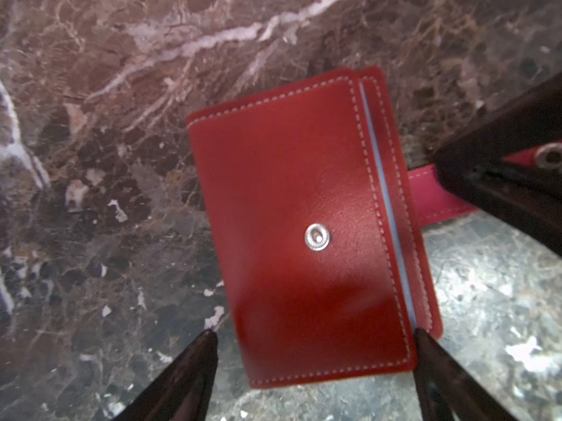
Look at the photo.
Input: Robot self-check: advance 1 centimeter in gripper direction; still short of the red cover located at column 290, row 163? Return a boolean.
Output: True
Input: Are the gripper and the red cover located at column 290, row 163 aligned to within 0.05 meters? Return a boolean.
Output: False
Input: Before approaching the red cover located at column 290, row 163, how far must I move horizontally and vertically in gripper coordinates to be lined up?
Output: Left by 0.008 meters / up by 0.062 meters
